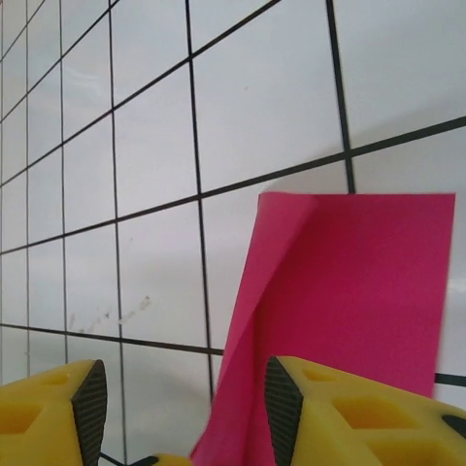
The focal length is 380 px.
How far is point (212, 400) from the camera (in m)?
0.240
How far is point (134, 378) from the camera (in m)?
0.301
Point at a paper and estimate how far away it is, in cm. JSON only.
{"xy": [343, 290], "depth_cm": 18.1}
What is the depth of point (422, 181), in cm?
15.8
